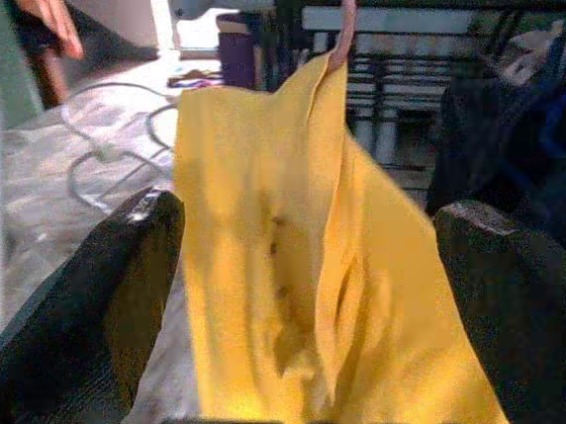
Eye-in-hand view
Where along the depth axis is the spot at column 464, row 222, counting from the camera? Answer: 89 mm from the camera.
Where along the depth axis is the spot at column 157, row 277, counting from the camera? Answer: 82 mm from the camera.
Where along the depth axis is the spot at column 140, row 279, counting from the camera? Answer: 72 mm from the camera.
Where along the depth axis is the spot at column 159, row 229, counting from the camera? Answer: 83 mm from the camera.
Where along the depth axis is the spot at column 88, row 293, counting from the camera? Answer: 62 mm from the camera.
Where along the depth axis is the spot at column 444, row 221, counting from the camera? Answer: 100 mm from the camera.
What is the true 3D distance from the spot at column 159, row 229 to the spot at column 444, row 221? Answer: Just about 67 mm.
Guess how far the spot at column 66, row 396 is from the lens. Answer: Roughly 60 mm from the viewpoint.
